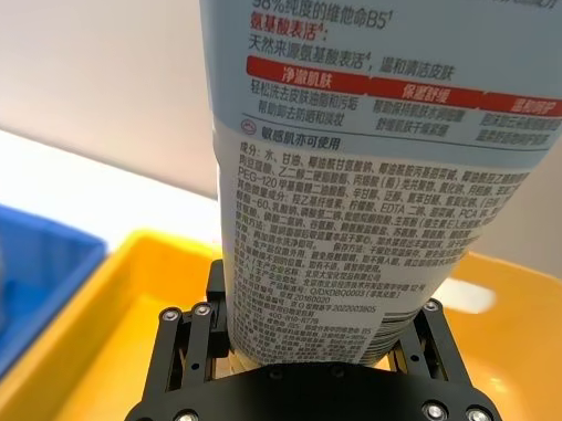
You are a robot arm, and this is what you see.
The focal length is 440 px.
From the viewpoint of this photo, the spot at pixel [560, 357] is 32.6 centimetres away.
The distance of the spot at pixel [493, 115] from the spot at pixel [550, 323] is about 32.8 centimetres.
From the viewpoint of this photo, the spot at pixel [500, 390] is 36.2 centimetres away.
